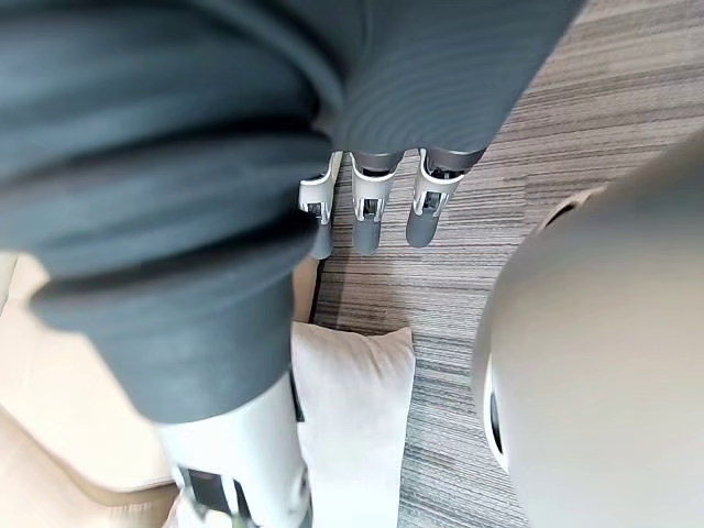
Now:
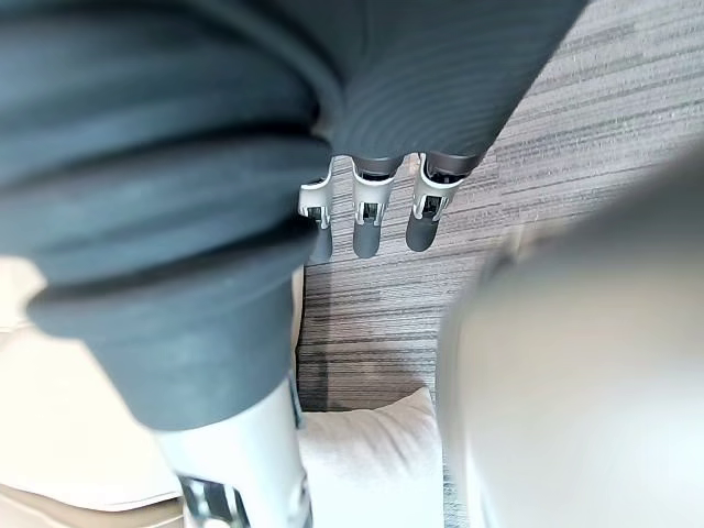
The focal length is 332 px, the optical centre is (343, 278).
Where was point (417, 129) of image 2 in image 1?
on the gripper
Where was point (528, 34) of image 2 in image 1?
on the gripper
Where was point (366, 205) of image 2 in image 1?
on the gripper
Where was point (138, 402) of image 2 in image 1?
on the gripper
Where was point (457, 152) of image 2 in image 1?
on the gripper
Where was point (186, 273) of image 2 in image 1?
on the gripper
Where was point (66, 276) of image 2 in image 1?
on the gripper
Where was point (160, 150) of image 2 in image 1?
on the gripper
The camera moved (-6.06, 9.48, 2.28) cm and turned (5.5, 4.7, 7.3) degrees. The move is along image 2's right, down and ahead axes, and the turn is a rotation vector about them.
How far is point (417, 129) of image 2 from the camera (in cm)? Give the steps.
Match in image 1: it moves with the camera, so can't triangulate
Depth ≈ 8.1 cm
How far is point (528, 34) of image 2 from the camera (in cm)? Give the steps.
Match in image 1: it moves with the camera, so can't triangulate
Depth ≈ 6.1 cm
